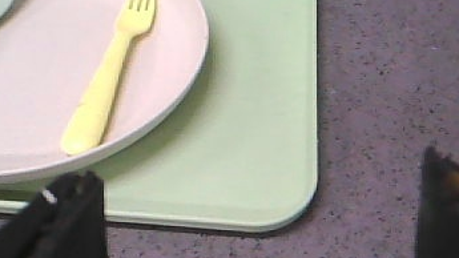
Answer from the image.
What's the left-right separation from the fingertips to the plate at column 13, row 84? No need to be exact. Use a full sentence.
=> The side-to-side move that centers the gripper on the plate is 15 centimetres left.
What's the left-right separation from the fingertips to the fork? No need to be exact. Use a full sentence.
=> The side-to-side move that centers the gripper on the fork is 10 centimetres left.
The distance from the gripper fingertips to the light-green tray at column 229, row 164 is what? No need to be exact. Use a full sentence.
=> The Euclidean distance from the gripper fingertips to the light-green tray is 26 centimetres.
By how much should the gripper move forward to bring its tips level with the plate? No need to be exact. Use a full sentence.
=> Looking down the gripper's axis, the fingertips are behind the plate by 28 centimetres.
The fork: how far in front of the fingers, along the direction the hand points? No need to be exact. Use a full sentence.
=> Along where the gripper points, the separation between its tips and the fork is 24 centimetres.
